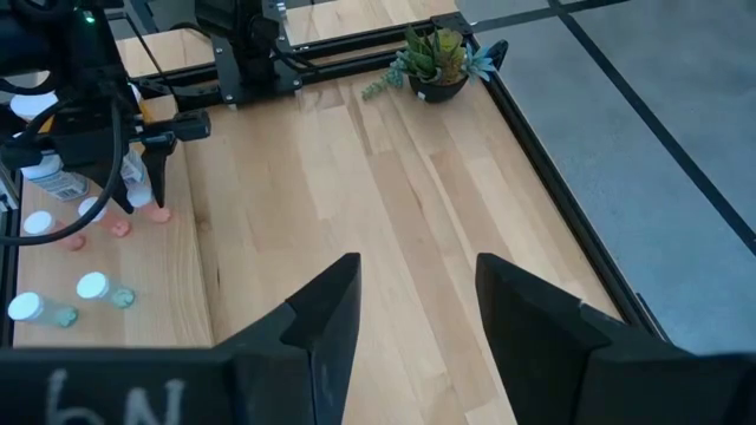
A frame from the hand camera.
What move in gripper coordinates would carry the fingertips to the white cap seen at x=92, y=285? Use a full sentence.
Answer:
It's 29.2 cm left, 14.3 cm down and 22.5 cm forward in the gripper's frame.
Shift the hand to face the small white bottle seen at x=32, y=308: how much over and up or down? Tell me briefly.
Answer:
Adjust 34.0 cm left and 15.8 cm down.
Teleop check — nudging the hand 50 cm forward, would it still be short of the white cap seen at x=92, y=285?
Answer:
No.
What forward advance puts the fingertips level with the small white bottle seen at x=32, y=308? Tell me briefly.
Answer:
Around 20.6 cm forward.
